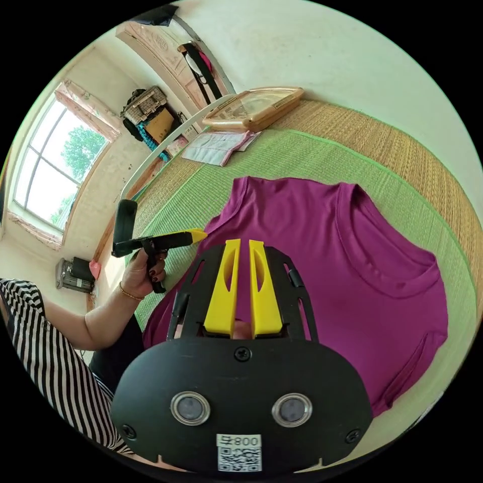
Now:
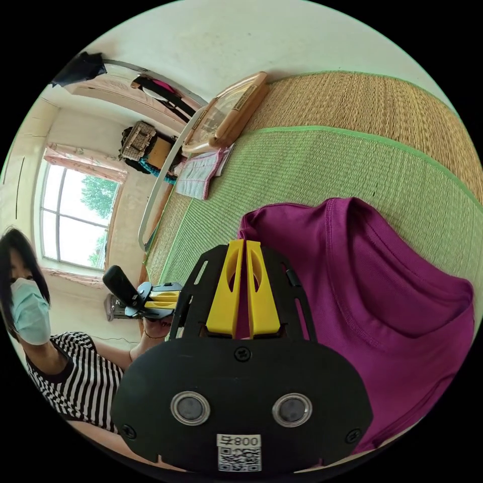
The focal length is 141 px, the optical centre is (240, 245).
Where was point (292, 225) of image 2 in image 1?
[311, 194]
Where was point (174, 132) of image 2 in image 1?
[183, 109]
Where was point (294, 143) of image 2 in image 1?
[316, 147]
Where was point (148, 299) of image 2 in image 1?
moved
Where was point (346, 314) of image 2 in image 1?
[351, 257]
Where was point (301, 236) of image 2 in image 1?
[318, 202]
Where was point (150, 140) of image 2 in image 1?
[157, 107]
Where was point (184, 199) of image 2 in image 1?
[193, 164]
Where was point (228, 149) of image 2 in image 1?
[254, 134]
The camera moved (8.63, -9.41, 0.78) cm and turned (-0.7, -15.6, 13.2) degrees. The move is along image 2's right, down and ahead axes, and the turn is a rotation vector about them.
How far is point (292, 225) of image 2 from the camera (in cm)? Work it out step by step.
Match in image 1: (311, 194)
Lens distortion: too large to triangulate
Estimated depth ≈ 16.6 cm
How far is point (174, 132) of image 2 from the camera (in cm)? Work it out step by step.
Match in image 1: (183, 109)
Lens distortion: too large to triangulate
Estimated depth ≈ 111.4 cm
